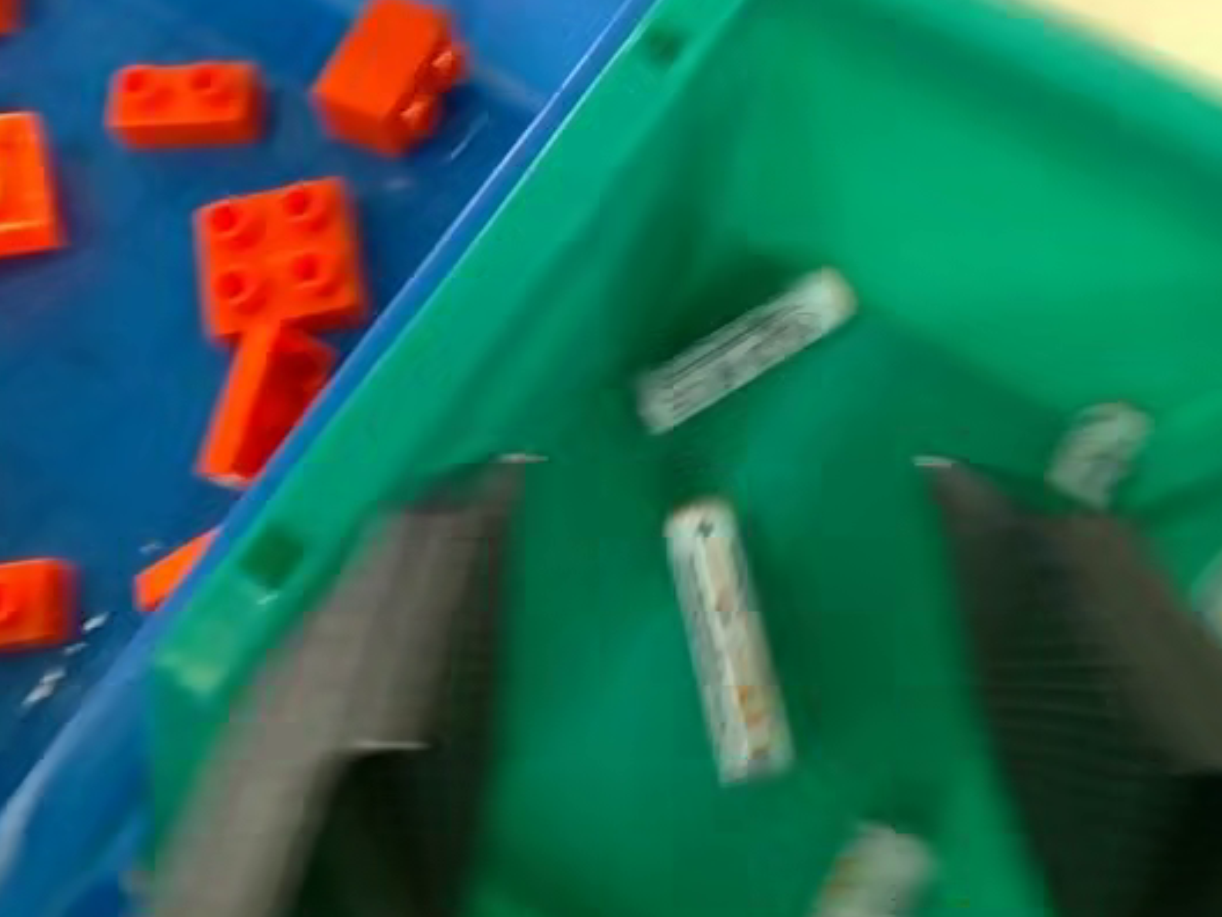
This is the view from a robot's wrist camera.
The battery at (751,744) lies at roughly 17.5 cm from the camera.
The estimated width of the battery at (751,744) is 1.5 cm.
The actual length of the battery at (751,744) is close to 5.4 cm.
